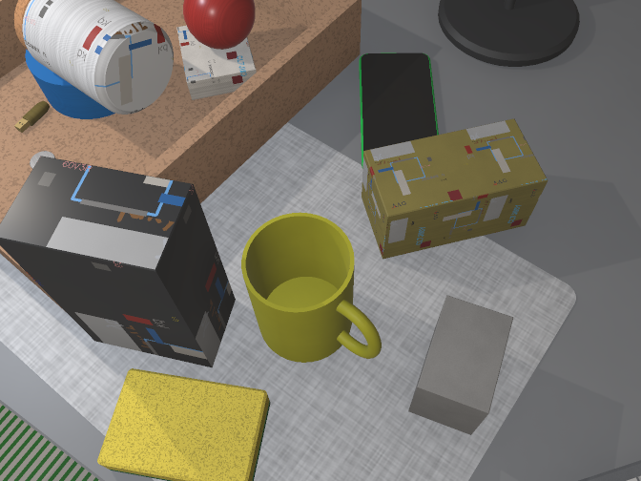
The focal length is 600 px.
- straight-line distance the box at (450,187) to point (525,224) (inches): 4.1
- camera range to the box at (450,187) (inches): 18.9
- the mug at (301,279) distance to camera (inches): 20.4
